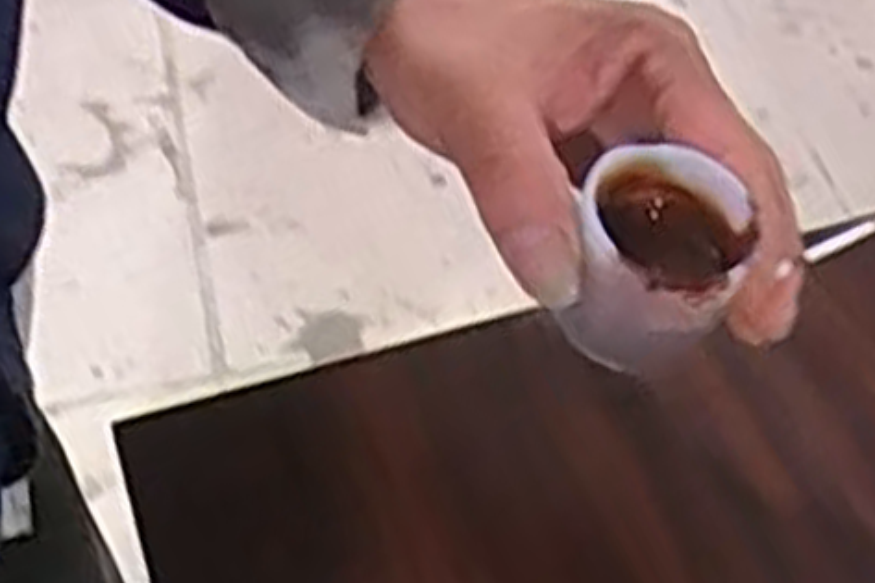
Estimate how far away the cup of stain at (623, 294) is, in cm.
37.2
